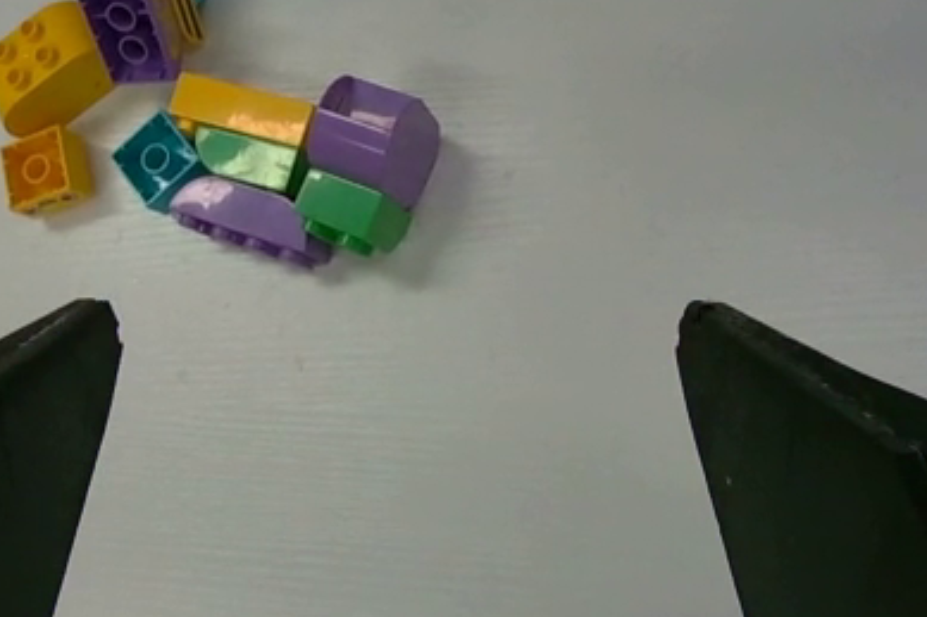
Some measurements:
Want the small teal square at 158,158 closer to the image centre? Push it from which side, right or left?
(A) left
(B) right
(A)
If the small teal square at 158,158 were slid left in the camera's view with the gripper held still, would the two get closer?
(A) no
(B) yes
(A)
